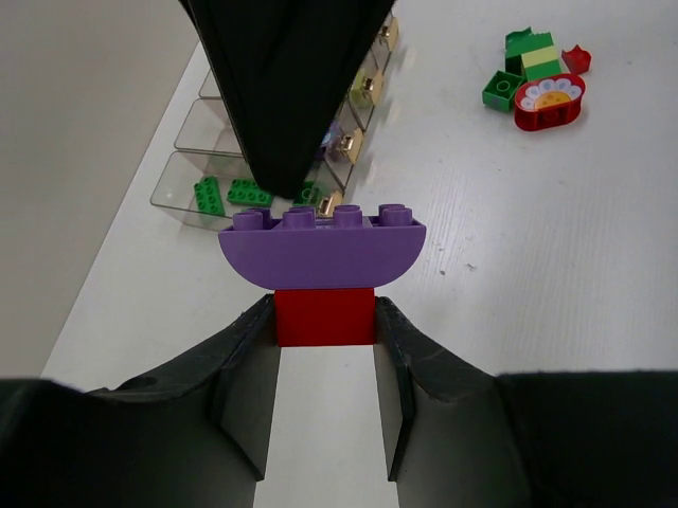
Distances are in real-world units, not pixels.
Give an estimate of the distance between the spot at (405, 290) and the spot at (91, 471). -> 15.2 inches
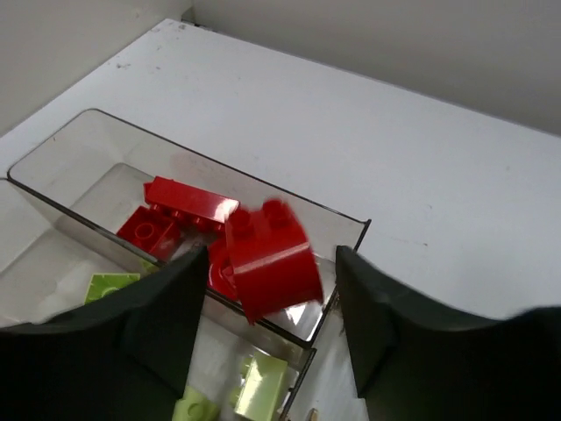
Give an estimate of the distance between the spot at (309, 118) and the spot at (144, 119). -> 6.4 inches
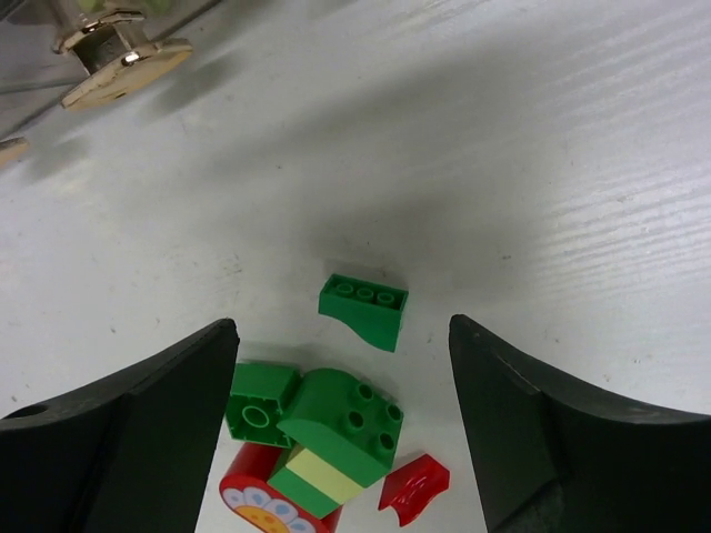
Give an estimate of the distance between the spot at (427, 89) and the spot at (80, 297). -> 7.8 inches
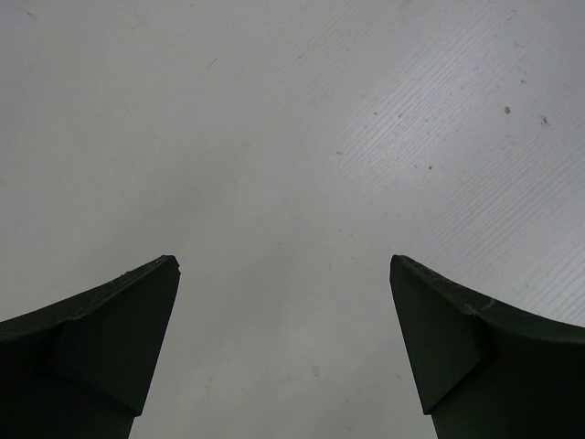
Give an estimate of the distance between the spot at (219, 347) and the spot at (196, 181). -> 5.8 inches
